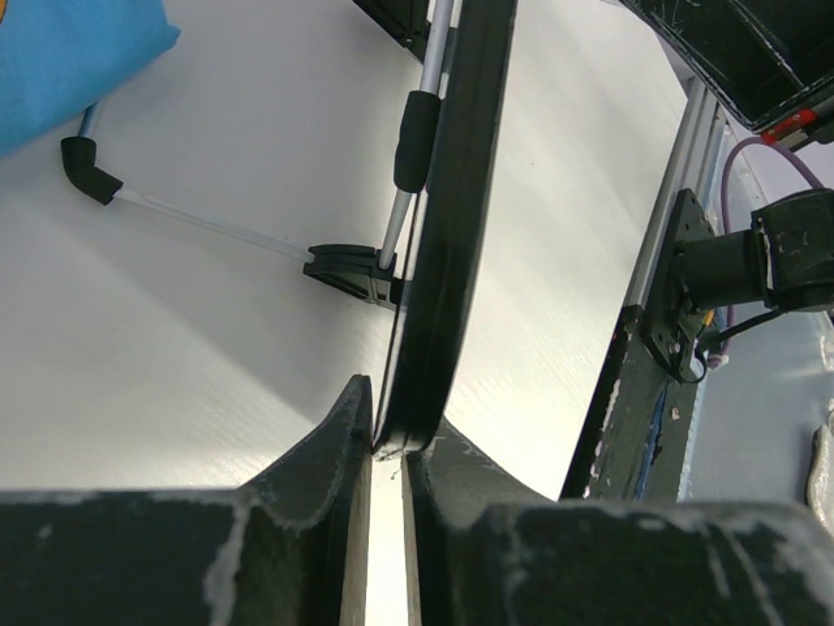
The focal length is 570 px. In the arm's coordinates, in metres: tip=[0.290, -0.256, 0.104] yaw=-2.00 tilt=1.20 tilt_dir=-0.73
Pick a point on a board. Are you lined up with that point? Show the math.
Board: at (452, 222)
Going straight down, the gripper lands at: (233, 405)
Error right in the picture ≈ -0.047 m (measured parallel to the ground, though from here the point appears right of the landing spot)
Error up in the picture ≈ 0.011 m
Picture right, in the arm's axes = (cos(yaw), sin(yaw)) = (cos(-2.00), sin(-2.00)) = (-0.416, -0.909)
Picture up, in the arm's axes = (-sin(yaw), cos(yaw)) = (0.909, -0.416)
Move = error right * picture right + error up * picture up = -0.047 * (-0.416, -0.909) + 0.011 * (0.909, -0.416) = (0.030, 0.038) m
Goal = tip + move = (0.290, -0.256) + (0.030, 0.038) = (0.320, -0.218) m
Length of the move = sqrt(0.030^2 + 0.038^2) = 0.048 m
Lined up (within 0.02 m)? 0.048 >= 0.02, so no
